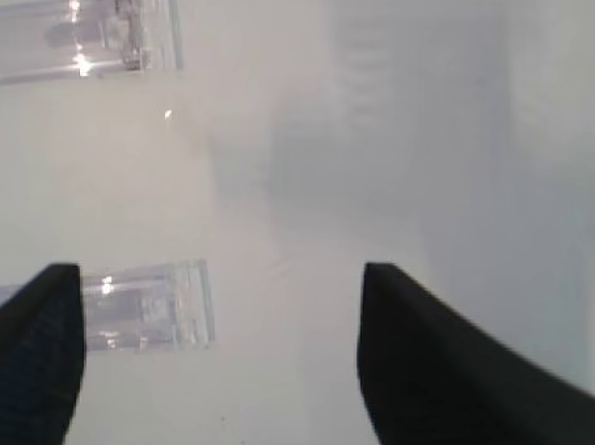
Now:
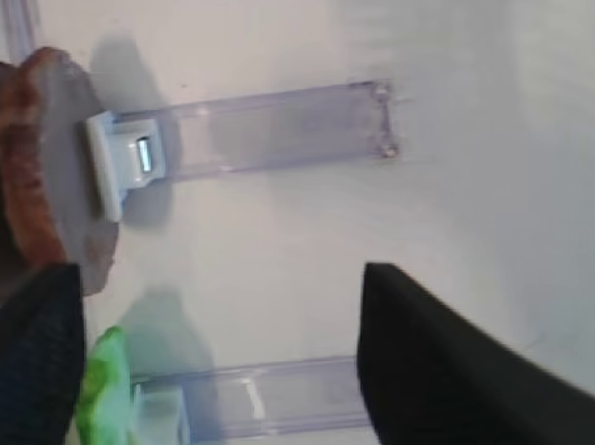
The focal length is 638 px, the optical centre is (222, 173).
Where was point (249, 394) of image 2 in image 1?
hidden
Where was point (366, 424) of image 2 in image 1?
[122, 352]
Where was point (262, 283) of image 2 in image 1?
[17, 202]
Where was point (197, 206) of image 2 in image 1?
out of view
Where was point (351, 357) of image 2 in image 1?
[107, 281]
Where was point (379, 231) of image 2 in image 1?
[132, 150]
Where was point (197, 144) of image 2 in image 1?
out of view
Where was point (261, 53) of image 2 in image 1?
out of view
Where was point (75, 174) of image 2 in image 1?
out of view
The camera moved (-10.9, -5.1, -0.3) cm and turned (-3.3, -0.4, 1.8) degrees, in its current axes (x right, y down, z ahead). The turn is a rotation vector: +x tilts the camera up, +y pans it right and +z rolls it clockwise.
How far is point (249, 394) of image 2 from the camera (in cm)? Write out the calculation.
Same point in image 1: hidden, so can't triangulate
Depth by eye ≈ 30.3 cm
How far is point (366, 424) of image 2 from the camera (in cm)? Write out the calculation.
Same point in image 1: (122, 352)
Lens distortion: small
Corrected for the turn = (122, 352) rotated by (3.3, 0.4, -1.8) degrees = (133, 316)
Disparity in x = 133 − 366 = -233 px
Pixels from centre = 133 − 222 = -89 px
Depth = (focal length × move right − pixels from centre × move ahead) / disparity = (638 × (-10.9) − (-89) × (-0.3)) / (-233) = (-6954.2 − 26.7) / (-233) = -6980.9 / (-233) = 30.0 cm
